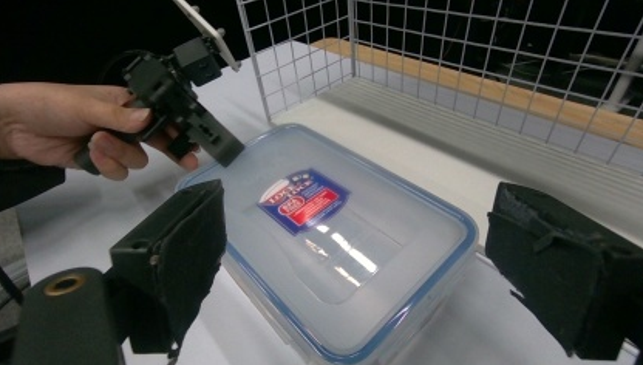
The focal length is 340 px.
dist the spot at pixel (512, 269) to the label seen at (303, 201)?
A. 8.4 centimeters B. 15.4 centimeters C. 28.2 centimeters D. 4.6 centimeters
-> B
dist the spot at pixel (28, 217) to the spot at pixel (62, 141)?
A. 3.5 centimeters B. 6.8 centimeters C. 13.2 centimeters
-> C
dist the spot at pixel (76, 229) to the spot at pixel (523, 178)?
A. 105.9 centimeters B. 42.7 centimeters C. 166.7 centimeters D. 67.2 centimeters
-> B
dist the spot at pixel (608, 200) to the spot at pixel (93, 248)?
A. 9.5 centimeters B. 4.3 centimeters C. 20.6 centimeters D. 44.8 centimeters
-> D
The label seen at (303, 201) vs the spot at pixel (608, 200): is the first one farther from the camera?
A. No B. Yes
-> A
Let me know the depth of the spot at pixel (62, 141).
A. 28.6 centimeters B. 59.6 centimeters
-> A
